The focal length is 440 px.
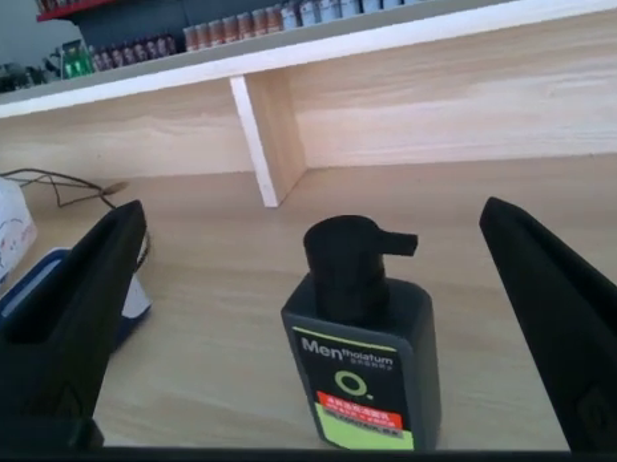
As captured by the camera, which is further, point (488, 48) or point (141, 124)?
point (141, 124)

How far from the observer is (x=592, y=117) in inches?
17.25

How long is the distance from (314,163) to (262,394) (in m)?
0.36

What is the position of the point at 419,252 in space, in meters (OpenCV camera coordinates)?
(0.095, 0.019, 0.380)

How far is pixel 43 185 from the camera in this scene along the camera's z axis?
0.76m

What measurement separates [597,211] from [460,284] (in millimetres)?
144

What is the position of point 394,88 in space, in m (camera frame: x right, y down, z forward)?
(0.095, -0.159, 0.489)

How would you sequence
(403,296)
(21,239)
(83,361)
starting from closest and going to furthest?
(83,361)
(403,296)
(21,239)

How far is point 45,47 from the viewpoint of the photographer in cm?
385.2

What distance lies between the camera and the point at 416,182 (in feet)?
1.59

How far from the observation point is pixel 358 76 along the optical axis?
496 millimetres

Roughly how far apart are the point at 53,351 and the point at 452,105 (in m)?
0.48

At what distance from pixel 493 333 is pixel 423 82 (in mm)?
293

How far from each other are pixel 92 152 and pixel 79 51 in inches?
67.59

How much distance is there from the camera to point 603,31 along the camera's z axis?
0.40 meters

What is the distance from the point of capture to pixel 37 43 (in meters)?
3.80

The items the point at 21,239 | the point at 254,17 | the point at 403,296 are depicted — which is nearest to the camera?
the point at 403,296

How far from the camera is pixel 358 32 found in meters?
0.40

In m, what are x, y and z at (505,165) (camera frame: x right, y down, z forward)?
(0.211, -0.070, 0.476)

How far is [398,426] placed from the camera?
20.5 centimetres

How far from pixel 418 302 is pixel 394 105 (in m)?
0.36

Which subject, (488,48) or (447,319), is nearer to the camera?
(447,319)

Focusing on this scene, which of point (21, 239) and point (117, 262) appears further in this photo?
point (21, 239)
